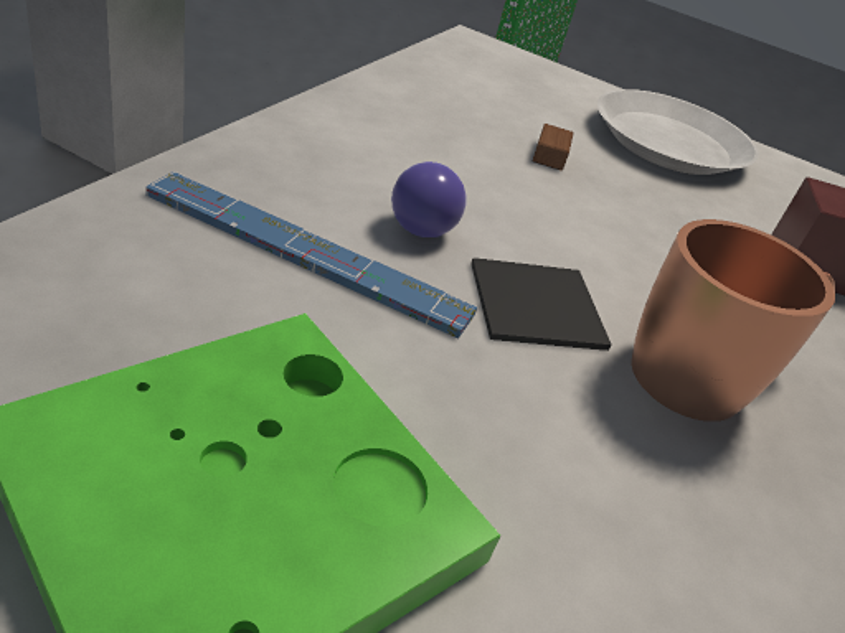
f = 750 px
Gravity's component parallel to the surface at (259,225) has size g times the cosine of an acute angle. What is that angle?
90 degrees
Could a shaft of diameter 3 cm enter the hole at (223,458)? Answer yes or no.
no
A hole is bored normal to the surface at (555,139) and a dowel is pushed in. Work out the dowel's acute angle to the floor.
88 degrees
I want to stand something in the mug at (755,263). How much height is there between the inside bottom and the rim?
8 cm
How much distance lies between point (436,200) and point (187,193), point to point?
15 cm
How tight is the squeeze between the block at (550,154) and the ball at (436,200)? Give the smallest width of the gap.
14 cm
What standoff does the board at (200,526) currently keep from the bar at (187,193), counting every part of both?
6 cm
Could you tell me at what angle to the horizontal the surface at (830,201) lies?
0 degrees
